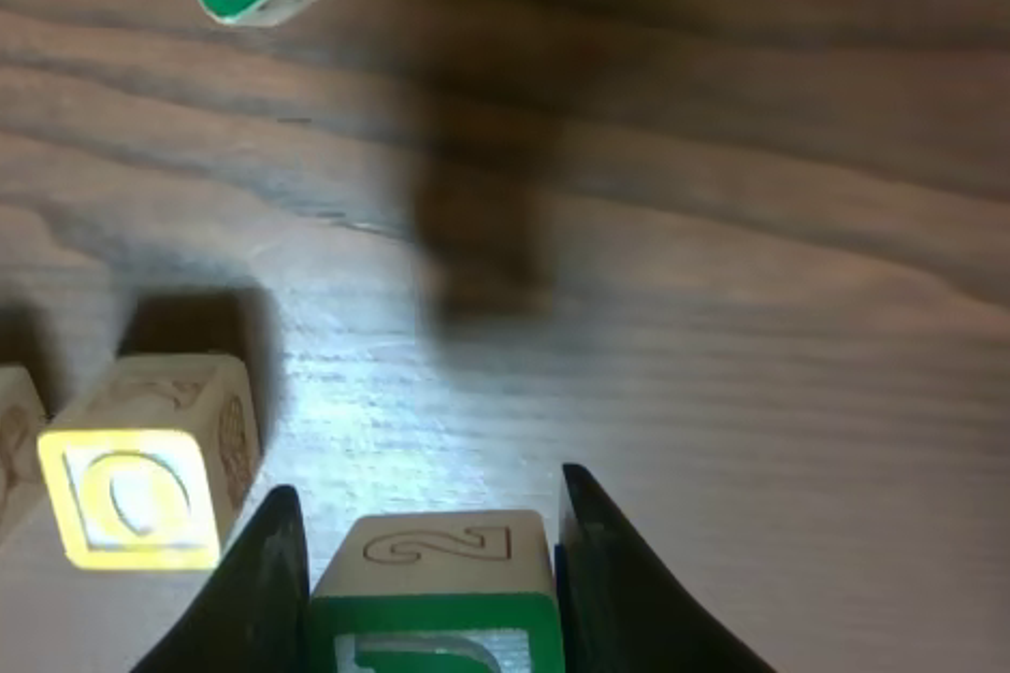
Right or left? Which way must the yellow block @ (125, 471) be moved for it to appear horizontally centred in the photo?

right

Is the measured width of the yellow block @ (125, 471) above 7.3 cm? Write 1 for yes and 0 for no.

0

